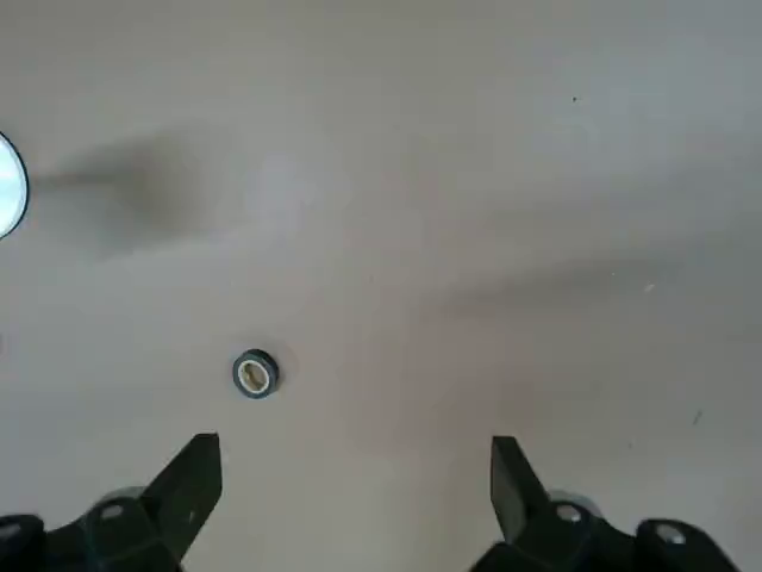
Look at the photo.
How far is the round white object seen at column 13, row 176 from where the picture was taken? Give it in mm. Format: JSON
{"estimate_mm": 504}
